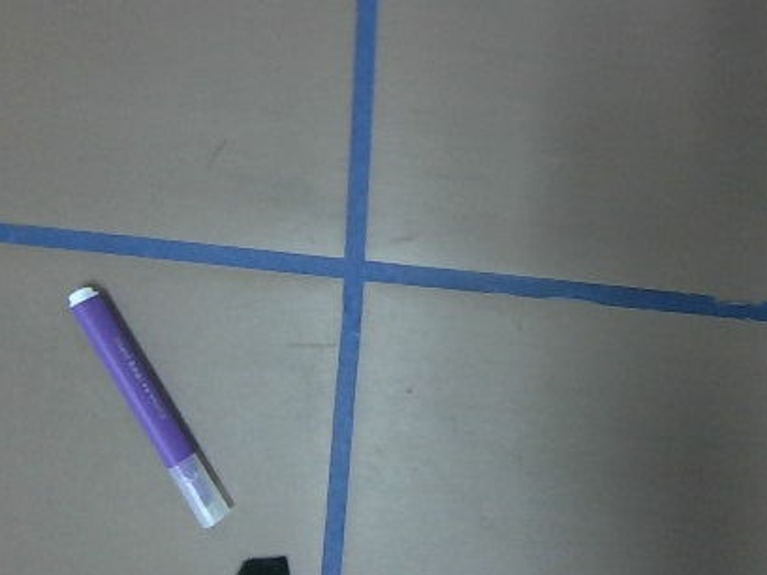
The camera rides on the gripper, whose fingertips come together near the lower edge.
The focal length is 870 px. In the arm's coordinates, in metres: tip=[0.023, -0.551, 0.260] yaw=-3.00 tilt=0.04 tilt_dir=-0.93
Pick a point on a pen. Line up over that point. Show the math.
Pen: at (109, 335)
Going straight down, the gripper lands at: (524, 332)
Offset right in the picture ~ -0.203 m
Offset up in the picture ~ 0.005 m
Picture right, in the arm's axes = (cos(yaw), sin(yaw)) = (cos(-3.00), sin(-3.00)) = (-0.990, -0.141)
Picture up, in the arm's axes = (-sin(yaw), cos(yaw)) = (0.141, -0.990)
Move = offset right * picture right + offset up * picture up = -0.203 * (-0.990, -0.141) + 0.005 * (0.141, -0.990) = (0.202, 0.024) m
New position = tip + move = (0.023, -0.551) + (0.202, 0.024) = (0.225, -0.527) m
Distance to move = sqrt(0.202**2 + 0.024**2) = 0.203 m
Lined up to begin with (within 0.02 m)? 0.203 >= 0.02, so no
